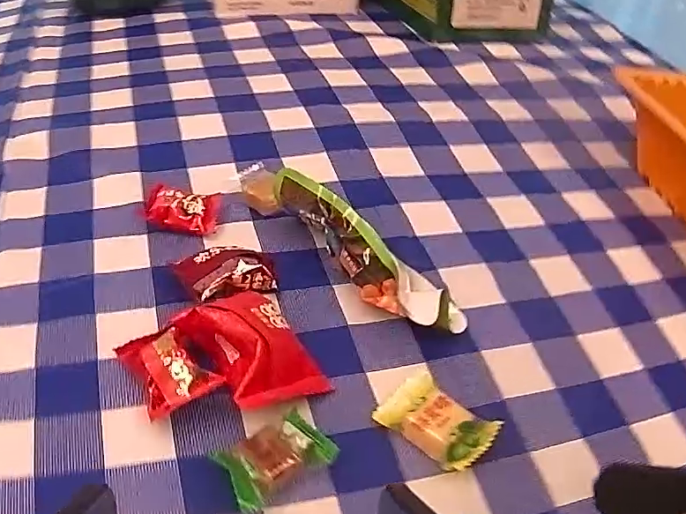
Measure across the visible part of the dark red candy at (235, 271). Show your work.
Real size: about 4.5 cm
Edge pixels: (178, 279), (273, 267)
Apparent size = sqrt((273 - 178)^2 + (279 - 267)^2) = 96 px
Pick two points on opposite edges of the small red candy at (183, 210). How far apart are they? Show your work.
Real size: about 3.9 cm
Edge pixels: (145, 204), (219, 217)
Apparent size = sqrt((219 - 145)^2 + (217 - 204)^2) = 75 px
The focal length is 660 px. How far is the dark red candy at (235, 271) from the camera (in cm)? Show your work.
Depth = focal length * real size / apparent size = 660 * 4.5 / 96 = 30.9 cm
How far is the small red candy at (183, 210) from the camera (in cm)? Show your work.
Depth = focal length * real size / apparent size = 660 * 3.9 / 75 = 34.3 cm
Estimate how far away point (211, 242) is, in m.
0.335
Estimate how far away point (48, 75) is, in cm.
46.5
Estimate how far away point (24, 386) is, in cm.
27.2
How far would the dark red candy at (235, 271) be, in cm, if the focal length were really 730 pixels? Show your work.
Depth = focal length * real size / apparent size = 730 * 4.5 / 96 = 34.2 cm
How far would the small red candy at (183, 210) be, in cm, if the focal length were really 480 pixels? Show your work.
Depth = focal length * real size / apparent size = 480 * 3.9 / 75 = 25.0 cm
